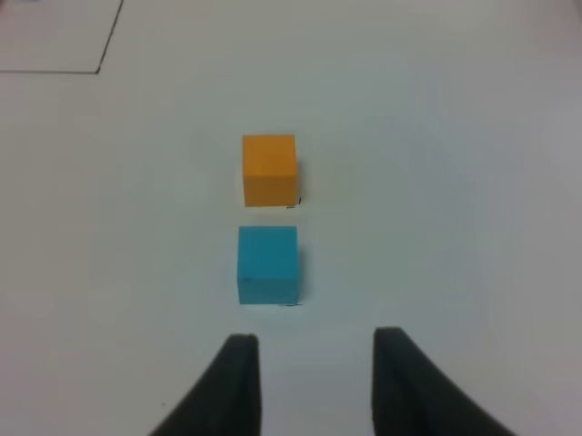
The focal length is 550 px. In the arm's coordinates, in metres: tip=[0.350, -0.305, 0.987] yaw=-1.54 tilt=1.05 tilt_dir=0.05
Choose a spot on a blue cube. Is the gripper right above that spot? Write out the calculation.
Blue cube: at (268, 263)
Going straight down, the gripper lands: below the image
Offset right in the image ≈ -0.015 m
Offset up in the image ≈ 0.151 m
Image right, in the arm's axes = (cos(yaw), sin(yaw)) = (cos(-1.54), sin(-1.54)) = (0.031, -1.000)
Image up, in the arm's axes = (-sin(yaw), cos(yaw)) = (1.000, 0.031)
Move = offset right × image right + offset up × image up = -0.015 × (0.031, -1.000) + 0.151 × (1.000, 0.031) = (0.151, 0.020) m
Goal = tip + move = (0.350, -0.305) + (0.151, 0.020) = (0.501, -0.285) m
Distance to move = √(0.151² + 0.020²) = 0.152 m
Lined up (within 0.02 m)? 0.152 ≥ 0.02, so no
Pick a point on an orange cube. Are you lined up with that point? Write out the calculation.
Orange cube: at (270, 169)
Going straight down, the gripper lands: below the image
Offset right in the image ≈ -0.015 m
Offset up in the image ≈ 0.232 m
Image right, in the arm's axes = (cos(yaw), sin(yaw)) = (cos(-1.54), sin(-1.54)) = (0.031, -1.000)
Image up, in the arm's axes = (-sin(yaw), cos(yaw)) = (1.000, 0.031)
Move = offset right × image right + offset up × image up = -0.015 × (0.031, -1.000) + 0.232 × (1.000, 0.031) = (0.232, 0.022) m
Goal = tip + move = (0.350, -0.305) + (0.232, 0.022) = (0.582, -0.283) m
Distance to move = √(0.232² + 0.022²) = 0.233 m
Lined up (within 0.02 m)? 0.233 ≥ 0.02, so no
